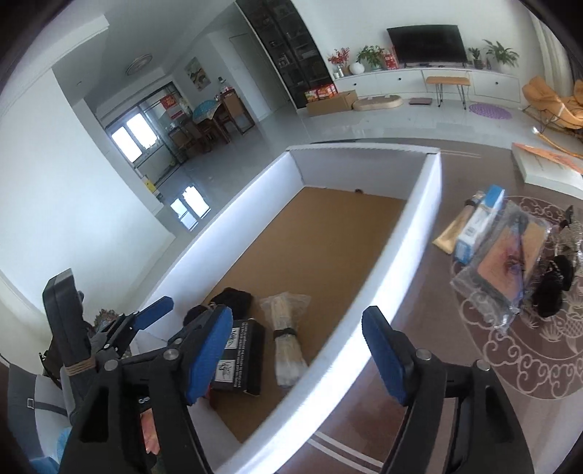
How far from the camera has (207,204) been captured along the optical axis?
230.3cm

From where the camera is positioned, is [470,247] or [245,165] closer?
[470,247]

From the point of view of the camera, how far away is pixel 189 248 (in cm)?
34.2

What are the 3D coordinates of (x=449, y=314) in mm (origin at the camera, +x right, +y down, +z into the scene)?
(167, 68, 194)

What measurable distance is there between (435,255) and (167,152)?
5779mm

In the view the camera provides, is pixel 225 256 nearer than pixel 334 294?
No

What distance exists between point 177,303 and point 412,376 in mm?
365

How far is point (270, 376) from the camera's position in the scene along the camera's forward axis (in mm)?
235

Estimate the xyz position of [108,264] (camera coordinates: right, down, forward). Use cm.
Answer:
(-176.1, 12.8, 158.5)

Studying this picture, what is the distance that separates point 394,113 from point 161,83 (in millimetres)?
5496

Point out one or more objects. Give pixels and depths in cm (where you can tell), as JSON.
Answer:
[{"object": "silvery clip", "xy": [573, 233]}, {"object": "table", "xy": [418, 328], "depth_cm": 20.2}, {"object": "blue carton", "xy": [478, 222], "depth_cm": 20.2}]

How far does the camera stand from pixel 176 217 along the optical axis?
2572 millimetres

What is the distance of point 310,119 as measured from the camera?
2.676 metres

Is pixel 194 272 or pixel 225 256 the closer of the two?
pixel 194 272

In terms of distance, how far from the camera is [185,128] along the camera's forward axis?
3.933 metres

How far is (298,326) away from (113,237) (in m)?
2.141

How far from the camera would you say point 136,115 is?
3.642m

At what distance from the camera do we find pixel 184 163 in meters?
4.206
